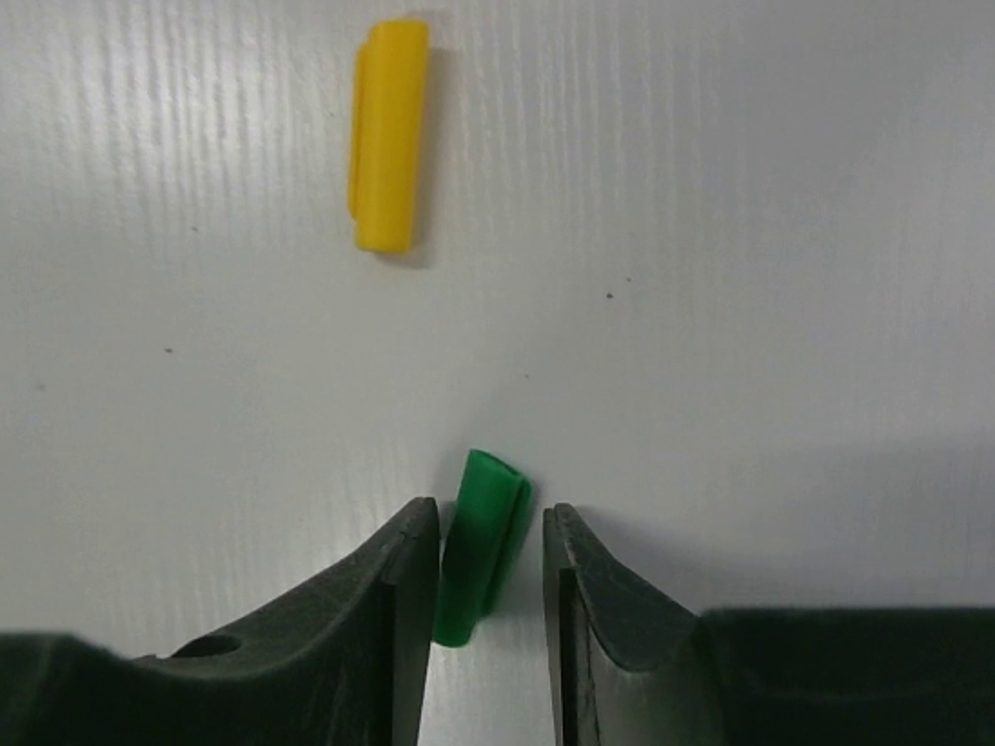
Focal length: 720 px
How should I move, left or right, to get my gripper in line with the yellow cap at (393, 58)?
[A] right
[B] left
B
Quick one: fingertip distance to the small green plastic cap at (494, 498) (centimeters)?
0.7 centimeters.
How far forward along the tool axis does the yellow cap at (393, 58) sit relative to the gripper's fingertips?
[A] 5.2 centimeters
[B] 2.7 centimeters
A
